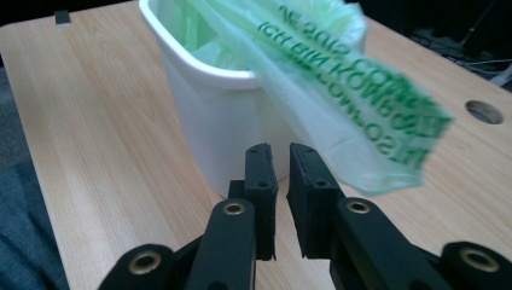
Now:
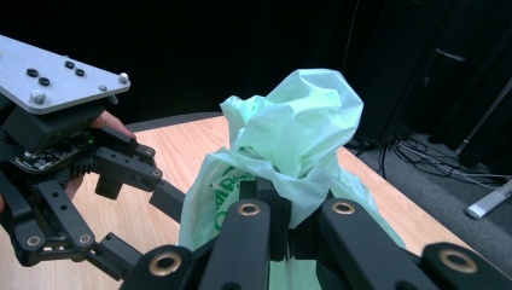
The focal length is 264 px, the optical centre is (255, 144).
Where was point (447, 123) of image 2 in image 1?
[453, 12]
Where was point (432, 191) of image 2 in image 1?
hidden
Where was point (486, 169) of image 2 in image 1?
[489, 57]
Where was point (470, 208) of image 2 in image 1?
hidden
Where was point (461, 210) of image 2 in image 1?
hidden
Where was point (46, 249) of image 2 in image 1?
moved
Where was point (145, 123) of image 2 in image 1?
hidden
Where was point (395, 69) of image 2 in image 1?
out of view
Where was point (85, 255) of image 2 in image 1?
moved
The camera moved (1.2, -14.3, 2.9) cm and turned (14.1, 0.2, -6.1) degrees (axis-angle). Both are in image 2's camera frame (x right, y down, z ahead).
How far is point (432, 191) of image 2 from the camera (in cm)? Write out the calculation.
Match in image 1: hidden, so can't triangulate
Depth: about 152.6 cm
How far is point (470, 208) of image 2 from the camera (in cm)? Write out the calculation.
Match in image 1: hidden, so can't triangulate
Depth: about 141.2 cm
